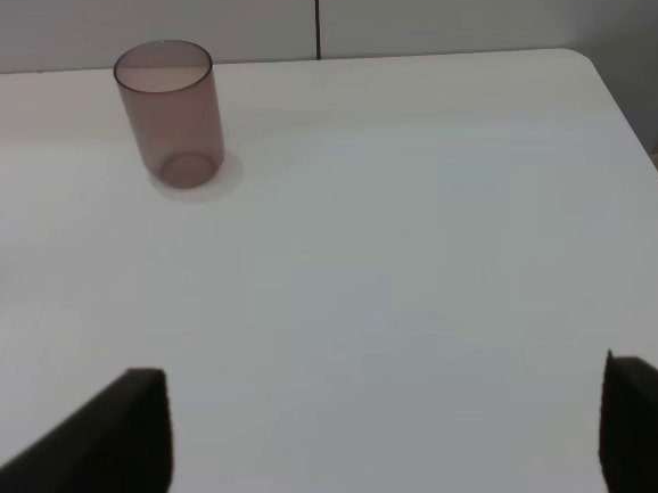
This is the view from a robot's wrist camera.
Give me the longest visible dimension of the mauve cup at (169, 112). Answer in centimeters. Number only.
11.5

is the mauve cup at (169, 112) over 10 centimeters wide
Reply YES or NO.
NO.

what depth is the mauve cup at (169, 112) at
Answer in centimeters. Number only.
50.6

